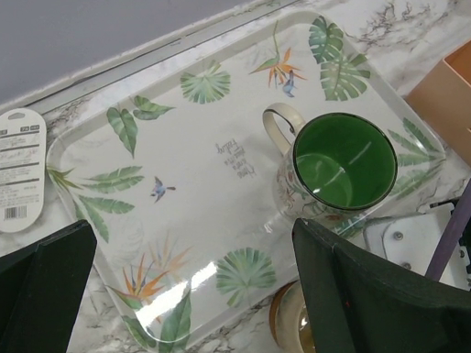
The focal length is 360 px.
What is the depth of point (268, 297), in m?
0.418
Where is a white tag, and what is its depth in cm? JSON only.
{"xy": [16, 136], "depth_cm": 46.5}
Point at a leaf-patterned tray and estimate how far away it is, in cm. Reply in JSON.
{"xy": [169, 172], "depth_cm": 46.0}
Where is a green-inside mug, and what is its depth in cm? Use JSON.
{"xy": [338, 168], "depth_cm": 44.7}
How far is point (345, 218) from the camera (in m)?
0.358
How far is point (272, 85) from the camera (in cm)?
49.8
